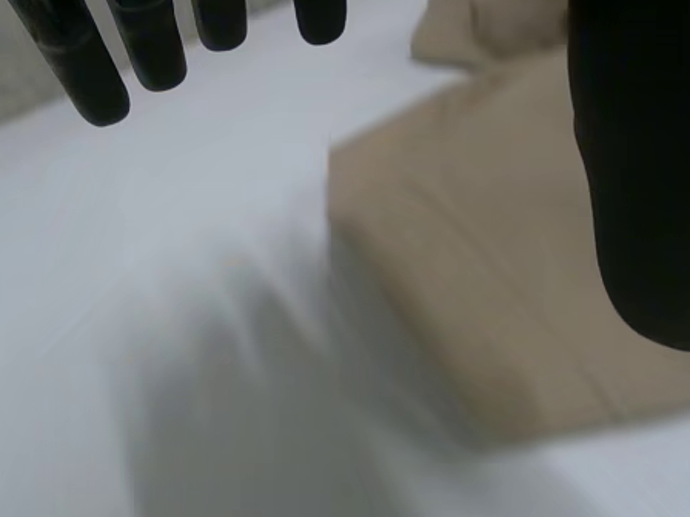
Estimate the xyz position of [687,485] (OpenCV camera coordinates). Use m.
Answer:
(0.140, 0.093, 0.250)

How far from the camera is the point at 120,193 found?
0.466 m

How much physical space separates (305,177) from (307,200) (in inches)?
1.04

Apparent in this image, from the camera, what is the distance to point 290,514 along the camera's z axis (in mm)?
271

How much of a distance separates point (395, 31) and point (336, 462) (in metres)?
0.427

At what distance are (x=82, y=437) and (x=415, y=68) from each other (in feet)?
1.243

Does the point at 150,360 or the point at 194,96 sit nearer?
the point at 150,360

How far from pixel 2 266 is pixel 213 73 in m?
0.276

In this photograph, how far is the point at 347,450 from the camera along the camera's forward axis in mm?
287

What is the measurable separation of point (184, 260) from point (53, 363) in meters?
0.099

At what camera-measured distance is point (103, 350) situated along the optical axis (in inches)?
13.89

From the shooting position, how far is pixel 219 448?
29.9 centimetres

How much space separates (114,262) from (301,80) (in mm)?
239

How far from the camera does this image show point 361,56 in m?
0.548

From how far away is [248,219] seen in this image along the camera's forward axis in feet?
1.344

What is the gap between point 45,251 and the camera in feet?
1.412

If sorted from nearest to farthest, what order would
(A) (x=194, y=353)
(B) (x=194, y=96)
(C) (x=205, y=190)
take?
(A) (x=194, y=353) < (C) (x=205, y=190) < (B) (x=194, y=96)

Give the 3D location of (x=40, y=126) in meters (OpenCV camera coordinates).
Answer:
(-0.302, -0.131, 0.588)

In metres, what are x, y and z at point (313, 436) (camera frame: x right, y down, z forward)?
(-0.015, 0.086, 0.293)

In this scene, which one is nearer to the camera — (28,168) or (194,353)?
(194,353)

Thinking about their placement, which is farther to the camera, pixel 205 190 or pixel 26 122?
pixel 26 122

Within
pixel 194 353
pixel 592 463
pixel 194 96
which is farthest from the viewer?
pixel 194 96

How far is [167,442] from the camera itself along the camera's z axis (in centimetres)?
30.7
